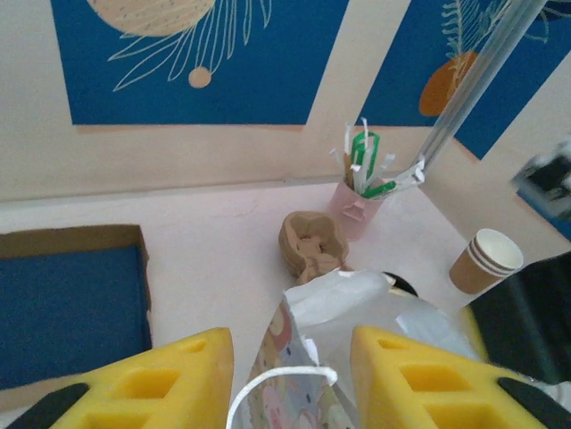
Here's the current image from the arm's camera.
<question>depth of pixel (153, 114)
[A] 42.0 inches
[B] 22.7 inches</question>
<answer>B</answer>
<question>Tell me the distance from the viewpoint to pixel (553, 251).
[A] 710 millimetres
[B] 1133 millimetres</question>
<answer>A</answer>
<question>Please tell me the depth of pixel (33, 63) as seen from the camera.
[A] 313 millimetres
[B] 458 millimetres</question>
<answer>B</answer>
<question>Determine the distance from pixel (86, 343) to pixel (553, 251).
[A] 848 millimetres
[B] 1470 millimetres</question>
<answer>A</answer>
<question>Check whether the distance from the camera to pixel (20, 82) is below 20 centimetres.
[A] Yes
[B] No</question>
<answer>B</answer>
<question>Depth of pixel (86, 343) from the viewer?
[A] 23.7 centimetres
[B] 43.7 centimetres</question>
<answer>B</answer>
